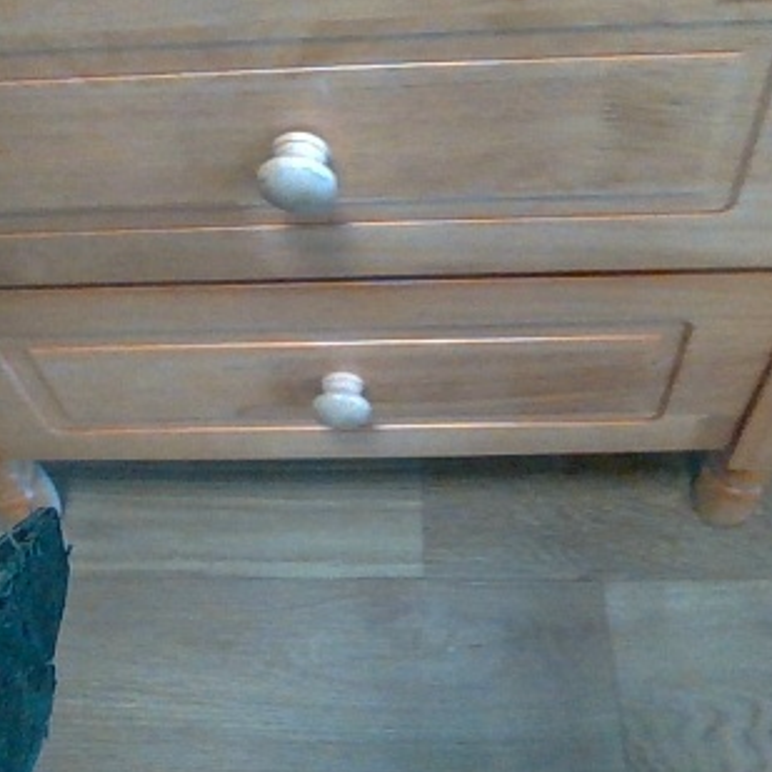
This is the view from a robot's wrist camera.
(1) the depth at the round knob @ (298, 181)? Roughly is fine. Use a full sentence.
Solution: The camera depth at the round knob @ (298, 181) is 0.31 m.
(2) What's the round knob @ (298, 181)'s width? Roughly is fine. Use a full sentence.
Solution: Edge to edge, the round knob @ (298, 181) spans 0.02 m.
(3) camera to the drawer @ (475, 363) distance pls
Roughly is fine. Use a full sentence.
Solution: Measured from the camera, the drawer @ (475, 363) is 0.43 m away.
